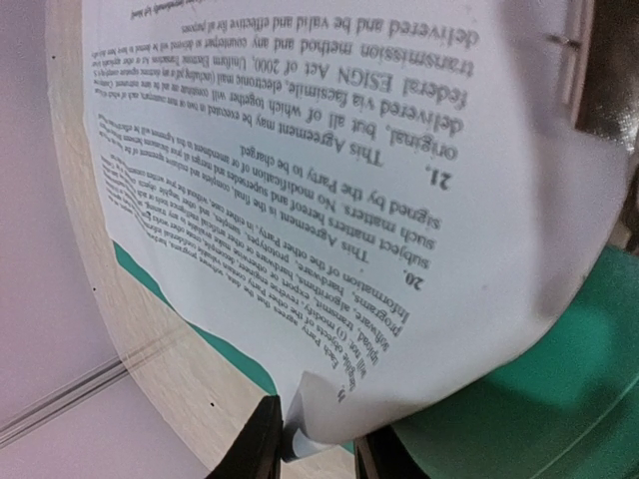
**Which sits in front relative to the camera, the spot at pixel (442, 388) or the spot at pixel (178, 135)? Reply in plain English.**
The nearer to the camera, of the spot at pixel (442, 388) and the spot at pixel (178, 135), is the spot at pixel (442, 388).

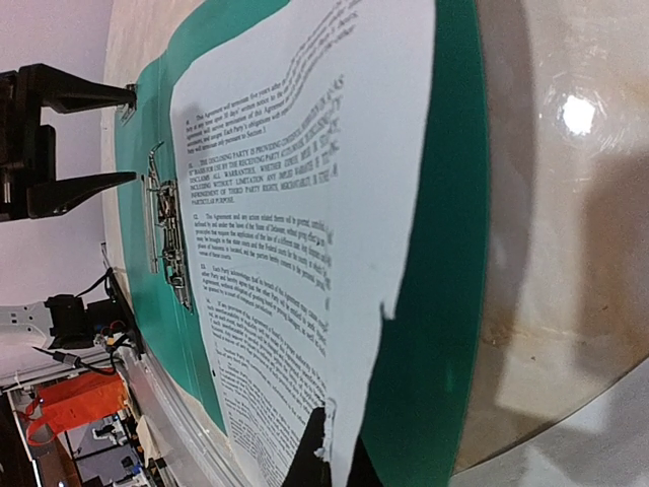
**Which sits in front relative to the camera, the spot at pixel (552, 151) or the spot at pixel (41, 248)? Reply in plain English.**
The nearer to the camera, of the spot at pixel (552, 151) and the spot at pixel (41, 248), is the spot at pixel (552, 151).

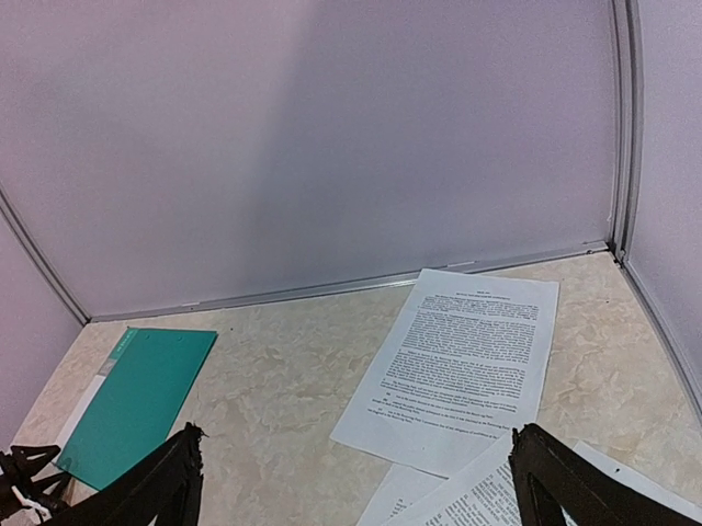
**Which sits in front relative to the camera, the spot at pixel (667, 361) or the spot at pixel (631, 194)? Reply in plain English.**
The nearer to the camera, of the spot at pixel (667, 361) and the spot at pixel (631, 194), is the spot at pixel (667, 361).

